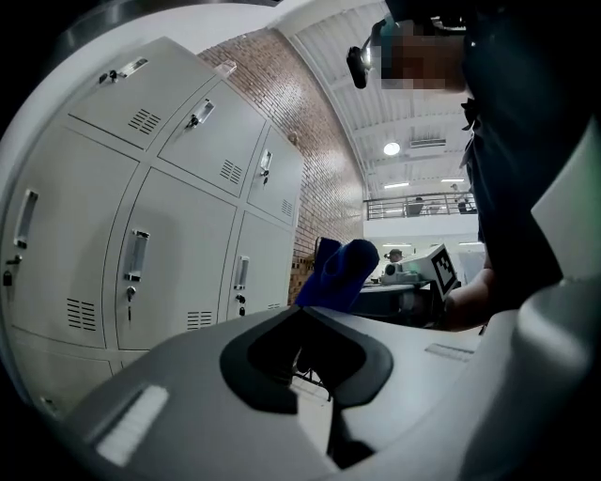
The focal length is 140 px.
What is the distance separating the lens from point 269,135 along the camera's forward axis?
54.3cm

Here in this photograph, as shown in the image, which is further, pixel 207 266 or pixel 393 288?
pixel 207 266

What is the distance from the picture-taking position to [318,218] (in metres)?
1.920

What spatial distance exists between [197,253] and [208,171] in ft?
0.746

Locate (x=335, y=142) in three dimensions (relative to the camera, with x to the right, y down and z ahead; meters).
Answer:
(0.803, -2.216, 2.841)

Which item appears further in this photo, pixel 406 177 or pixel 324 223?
pixel 406 177

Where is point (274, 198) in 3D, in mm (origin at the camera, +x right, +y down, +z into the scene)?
(-107, -166, 568)

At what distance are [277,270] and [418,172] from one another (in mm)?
6563

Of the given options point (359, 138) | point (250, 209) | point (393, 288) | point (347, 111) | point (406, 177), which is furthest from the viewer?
point (406, 177)

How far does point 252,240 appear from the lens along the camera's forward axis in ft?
1.536

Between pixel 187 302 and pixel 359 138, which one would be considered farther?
pixel 359 138

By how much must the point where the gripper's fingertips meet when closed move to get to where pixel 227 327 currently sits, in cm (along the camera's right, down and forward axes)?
(-5.1, -0.1, -4.0)

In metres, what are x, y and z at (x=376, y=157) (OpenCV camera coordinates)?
(2.759, -2.984, 4.420)

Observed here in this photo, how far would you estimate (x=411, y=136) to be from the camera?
3.375 meters

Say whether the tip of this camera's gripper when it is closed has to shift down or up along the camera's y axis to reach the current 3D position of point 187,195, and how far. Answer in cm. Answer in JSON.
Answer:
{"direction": "up", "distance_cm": 16.1}

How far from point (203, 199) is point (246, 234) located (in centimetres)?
17.1

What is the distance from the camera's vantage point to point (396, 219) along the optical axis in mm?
4579

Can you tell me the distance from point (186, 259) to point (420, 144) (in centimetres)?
626.5

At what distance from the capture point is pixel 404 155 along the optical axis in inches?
159.68

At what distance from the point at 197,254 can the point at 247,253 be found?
0.160 m

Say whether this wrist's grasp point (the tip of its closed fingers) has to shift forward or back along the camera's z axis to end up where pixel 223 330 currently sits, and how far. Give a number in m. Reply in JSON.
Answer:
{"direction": "back", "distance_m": 0.043}

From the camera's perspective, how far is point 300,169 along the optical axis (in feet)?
2.456

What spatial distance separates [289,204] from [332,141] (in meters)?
2.923

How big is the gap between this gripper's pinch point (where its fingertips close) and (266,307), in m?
0.464

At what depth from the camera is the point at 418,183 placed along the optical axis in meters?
4.623

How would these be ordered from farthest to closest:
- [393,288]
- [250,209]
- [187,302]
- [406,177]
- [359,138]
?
[406,177] > [359,138] > [250,209] > [187,302] > [393,288]

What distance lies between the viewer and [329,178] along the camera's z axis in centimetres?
230.4
